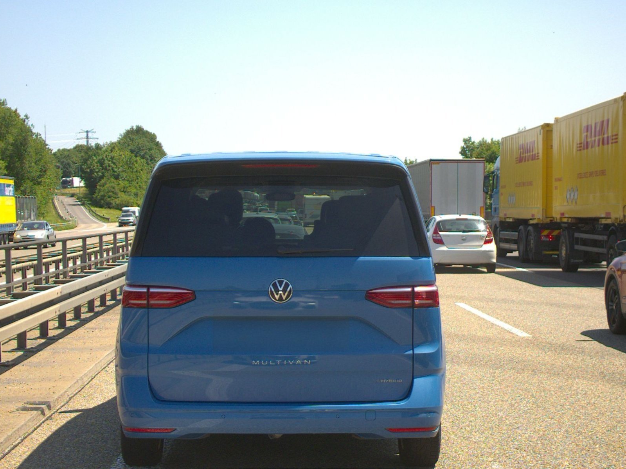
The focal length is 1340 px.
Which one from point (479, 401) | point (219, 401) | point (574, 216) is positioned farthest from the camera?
point (574, 216)

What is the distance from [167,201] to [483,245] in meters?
26.9

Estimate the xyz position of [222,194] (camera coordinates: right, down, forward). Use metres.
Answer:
(-0.49, -0.22, 7.26)

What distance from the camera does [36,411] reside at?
984 cm

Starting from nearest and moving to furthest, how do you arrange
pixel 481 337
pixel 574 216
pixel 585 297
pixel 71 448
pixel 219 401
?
pixel 219 401 → pixel 71 448 → pixel 481 337 → pixel 585 297 → pixel 574 216

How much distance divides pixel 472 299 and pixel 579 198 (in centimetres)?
1121

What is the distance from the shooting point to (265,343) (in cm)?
721

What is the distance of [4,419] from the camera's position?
9.49 metres

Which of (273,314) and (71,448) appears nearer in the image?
(273,314)

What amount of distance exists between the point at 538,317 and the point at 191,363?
44.1ft

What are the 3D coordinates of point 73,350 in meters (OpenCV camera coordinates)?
(-2.56, 1.23, 14.32)

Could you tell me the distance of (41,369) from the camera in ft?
41.1

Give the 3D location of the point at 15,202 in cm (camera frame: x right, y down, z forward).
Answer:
(-1693, -181, 7597)

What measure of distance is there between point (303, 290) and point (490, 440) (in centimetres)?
260

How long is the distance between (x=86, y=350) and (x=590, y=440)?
663 cm

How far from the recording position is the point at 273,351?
721cm

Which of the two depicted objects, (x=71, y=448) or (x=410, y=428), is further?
(x=71, y=448)

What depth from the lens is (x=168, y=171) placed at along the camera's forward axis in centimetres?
747

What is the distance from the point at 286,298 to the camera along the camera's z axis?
7.06 metres

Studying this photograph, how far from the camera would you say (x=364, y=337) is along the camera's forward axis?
7.23m

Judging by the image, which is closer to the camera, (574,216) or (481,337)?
(481,337)

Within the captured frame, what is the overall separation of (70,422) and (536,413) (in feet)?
11.6

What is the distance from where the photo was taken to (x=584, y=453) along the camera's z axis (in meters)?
8.63
